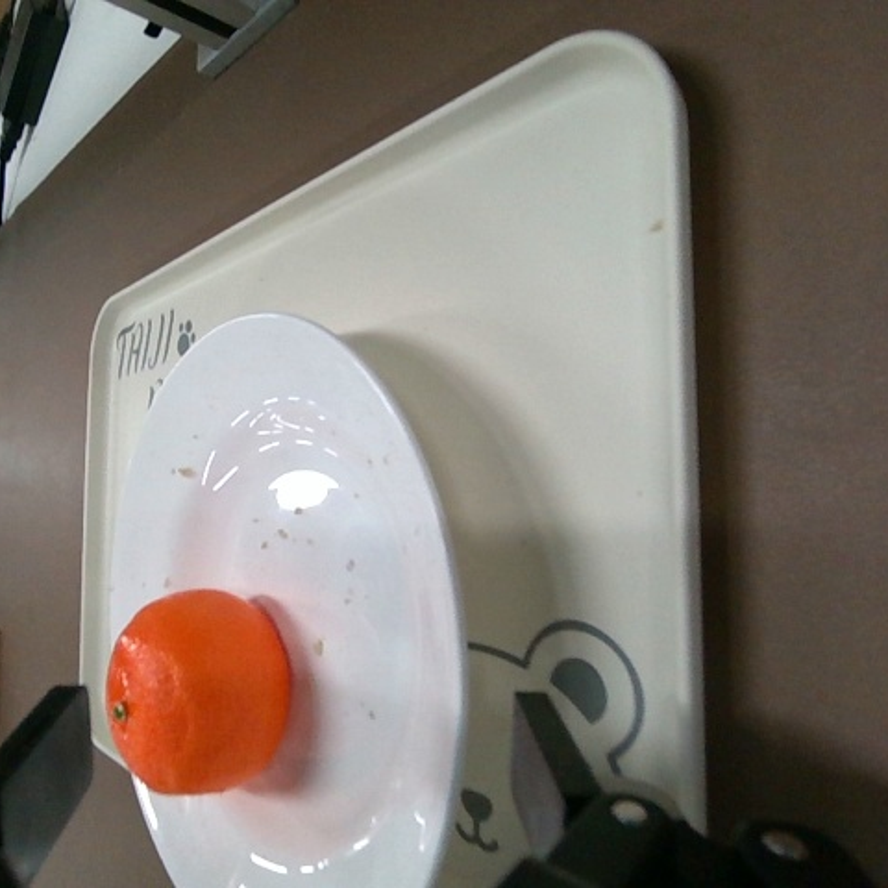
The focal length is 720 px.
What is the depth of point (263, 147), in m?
0.335
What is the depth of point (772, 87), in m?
0.164
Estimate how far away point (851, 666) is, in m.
0.146
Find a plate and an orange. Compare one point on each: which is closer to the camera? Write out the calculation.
Plate: at (278, 485), depth: about 30.2 cm
Orange: at (198, 676), depth: about 24.6 cm
Depths: 24.6 < 30.2
Closer: orange
